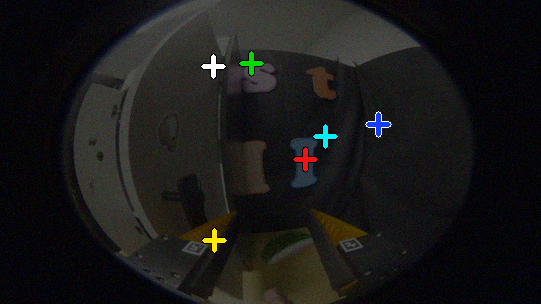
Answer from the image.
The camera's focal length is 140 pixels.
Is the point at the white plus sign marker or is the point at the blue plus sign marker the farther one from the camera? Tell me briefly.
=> My answer is the point at the blue plus sign marker.
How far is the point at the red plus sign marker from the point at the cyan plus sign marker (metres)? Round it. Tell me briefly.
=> My estimate is 0.20 m.
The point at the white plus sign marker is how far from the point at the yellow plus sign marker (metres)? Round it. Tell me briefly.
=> Straight line: 0.36 m.
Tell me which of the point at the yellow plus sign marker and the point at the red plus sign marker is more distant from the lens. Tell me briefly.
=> That's the point at the red plus sign marker.
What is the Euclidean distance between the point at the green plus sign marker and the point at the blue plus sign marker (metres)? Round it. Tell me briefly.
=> About 0.89 m apart.
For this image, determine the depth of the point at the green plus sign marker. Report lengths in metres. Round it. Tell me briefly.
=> I'd say 0.64 m.
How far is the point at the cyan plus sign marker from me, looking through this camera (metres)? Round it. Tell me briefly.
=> About 0.74 m from the camera.
